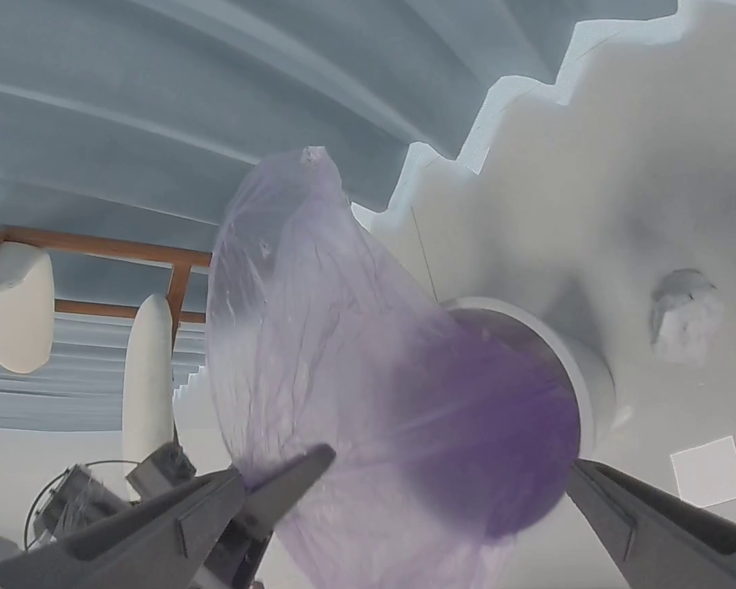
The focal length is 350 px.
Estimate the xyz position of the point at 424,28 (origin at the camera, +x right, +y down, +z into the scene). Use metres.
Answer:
(0.074, -0.392, 0.441)

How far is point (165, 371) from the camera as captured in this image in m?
0.47

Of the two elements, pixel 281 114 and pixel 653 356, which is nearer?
pixel 653 356

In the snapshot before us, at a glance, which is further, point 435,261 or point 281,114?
point 435,261

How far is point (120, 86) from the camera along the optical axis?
381 millimetres

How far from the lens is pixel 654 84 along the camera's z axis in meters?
0.37

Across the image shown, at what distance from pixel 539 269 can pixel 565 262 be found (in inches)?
1.71

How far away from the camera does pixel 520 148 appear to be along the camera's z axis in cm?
54.0

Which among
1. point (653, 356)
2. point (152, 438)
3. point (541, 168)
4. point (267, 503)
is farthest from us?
point (541, 168)

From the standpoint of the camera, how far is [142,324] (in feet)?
1.77

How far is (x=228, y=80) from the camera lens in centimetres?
45.9

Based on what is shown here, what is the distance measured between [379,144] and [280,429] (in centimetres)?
58.1

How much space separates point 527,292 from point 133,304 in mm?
898

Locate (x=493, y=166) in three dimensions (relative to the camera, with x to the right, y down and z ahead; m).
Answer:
(0.219, -0.229, 0.579)

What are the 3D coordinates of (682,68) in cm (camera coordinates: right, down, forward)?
(44.4, -33.7, 33.5)

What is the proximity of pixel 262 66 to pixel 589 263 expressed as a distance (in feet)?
1.85

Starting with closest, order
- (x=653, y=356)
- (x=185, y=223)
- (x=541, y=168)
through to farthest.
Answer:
1. (x=653, y=356)
2. (x=541, y=168)
3. (x=185, y=223)

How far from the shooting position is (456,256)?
0.62 metres

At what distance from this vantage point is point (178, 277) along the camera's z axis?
1.850ft

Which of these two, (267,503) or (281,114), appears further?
(281,114)

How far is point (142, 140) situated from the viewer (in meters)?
0.53

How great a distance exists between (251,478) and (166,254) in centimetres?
47.5

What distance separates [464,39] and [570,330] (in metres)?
0.47
